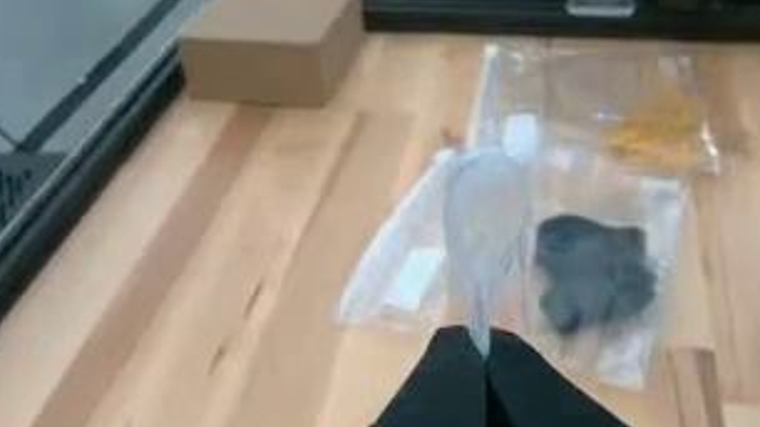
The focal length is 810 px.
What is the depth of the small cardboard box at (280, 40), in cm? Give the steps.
Actual span: about 13.3 cm
Edges: (180, 40), (361, 40)
Span in pixels = 361 - 180 = 181 px
Depth = focal length * actual span / span in pixels = 810 * 13.3 / 181 = 59.5 cm
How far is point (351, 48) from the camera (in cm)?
60.9
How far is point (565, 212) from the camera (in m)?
0.47
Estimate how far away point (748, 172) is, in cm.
48.7
